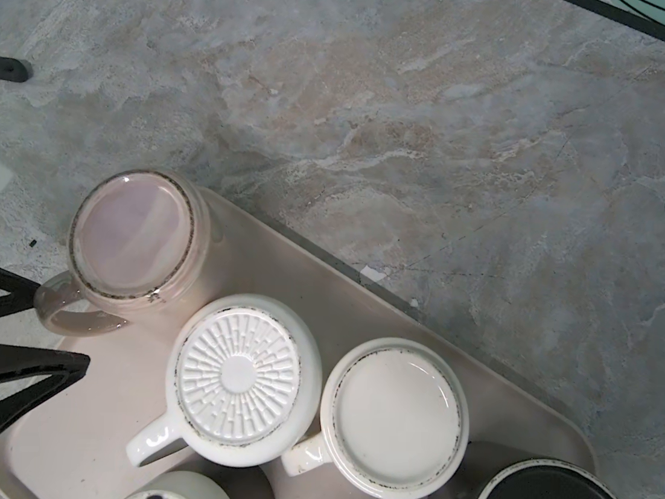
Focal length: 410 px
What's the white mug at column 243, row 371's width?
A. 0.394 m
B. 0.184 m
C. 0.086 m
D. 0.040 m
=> C. 0.086 m
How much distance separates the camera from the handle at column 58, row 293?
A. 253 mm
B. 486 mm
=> A. 253 mm
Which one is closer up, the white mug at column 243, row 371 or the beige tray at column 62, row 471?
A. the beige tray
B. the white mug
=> B. the white mug
